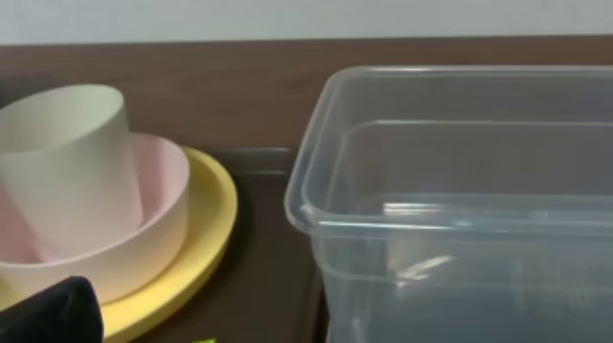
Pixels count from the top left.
If the gripper moves left in the camera's view, relative to the white cup is it heading toward it or away from it?
Answer:
toward it
Is the white cup closer to the left or right edge of the photo?
Answer:
left
